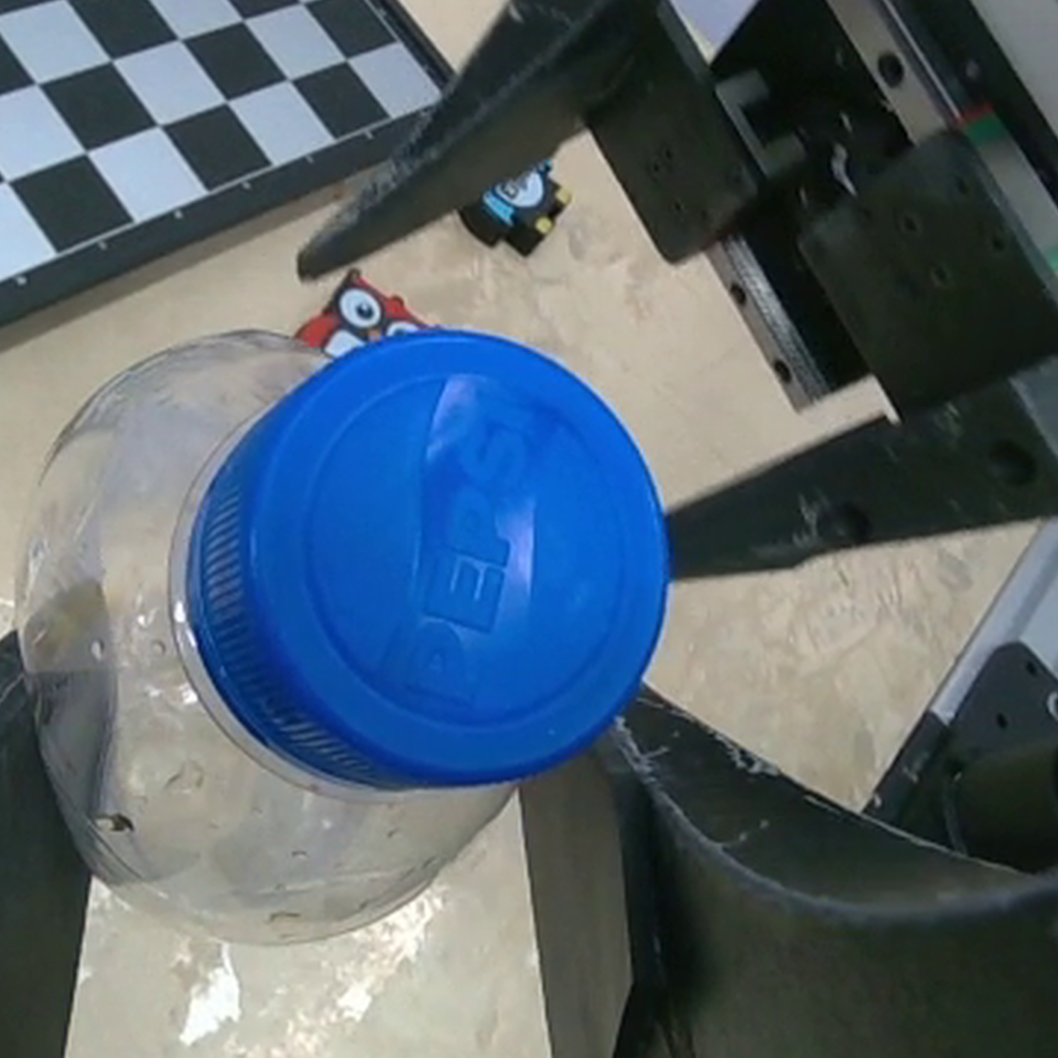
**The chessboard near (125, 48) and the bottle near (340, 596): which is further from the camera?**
the chessboard

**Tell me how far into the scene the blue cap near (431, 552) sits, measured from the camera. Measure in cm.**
8.1 cm

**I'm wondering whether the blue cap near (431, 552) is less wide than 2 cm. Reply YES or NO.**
NO

